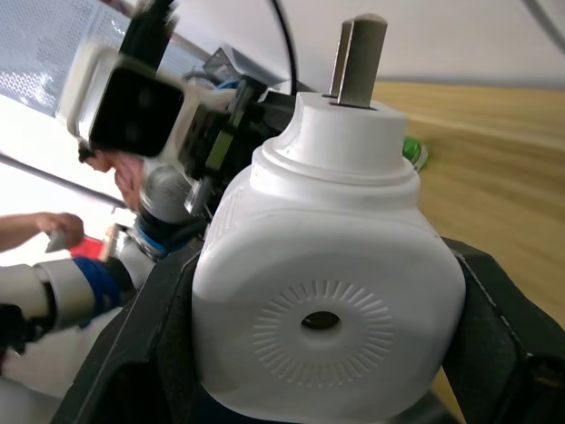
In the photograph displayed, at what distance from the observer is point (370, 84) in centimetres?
7.2

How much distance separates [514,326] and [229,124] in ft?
0.49

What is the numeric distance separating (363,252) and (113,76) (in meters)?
0.14

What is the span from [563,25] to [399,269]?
1.125 feet

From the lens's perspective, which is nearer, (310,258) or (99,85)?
(310,258)

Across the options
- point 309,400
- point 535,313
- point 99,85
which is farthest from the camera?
point 99,85

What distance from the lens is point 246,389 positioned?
0.08 m

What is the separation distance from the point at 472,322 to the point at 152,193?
277 mm

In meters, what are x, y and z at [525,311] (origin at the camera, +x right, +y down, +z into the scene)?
(0.044, 0.018, 0.063)

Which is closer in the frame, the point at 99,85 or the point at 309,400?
the point at 309,400

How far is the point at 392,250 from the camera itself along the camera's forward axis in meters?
0.07

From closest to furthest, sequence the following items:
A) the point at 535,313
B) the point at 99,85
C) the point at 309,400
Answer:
the point at 535,313
the point at 309,400
the point at 99,85

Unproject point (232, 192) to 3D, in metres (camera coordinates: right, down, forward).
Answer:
(-0.012, -0.005, 0.089)

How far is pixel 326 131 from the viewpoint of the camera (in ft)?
0.22

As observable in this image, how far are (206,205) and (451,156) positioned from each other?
314 mm

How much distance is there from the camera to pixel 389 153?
0.07 metres

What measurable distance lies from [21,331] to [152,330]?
0.987 feet

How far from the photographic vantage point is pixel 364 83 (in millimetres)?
72

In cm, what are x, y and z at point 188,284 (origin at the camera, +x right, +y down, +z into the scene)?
(-2.0, 1.6, 7.7)

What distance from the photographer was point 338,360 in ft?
0.26

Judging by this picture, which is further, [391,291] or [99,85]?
[99,85]

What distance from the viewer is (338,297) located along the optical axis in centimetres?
7.1

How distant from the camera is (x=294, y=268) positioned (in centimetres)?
6.8
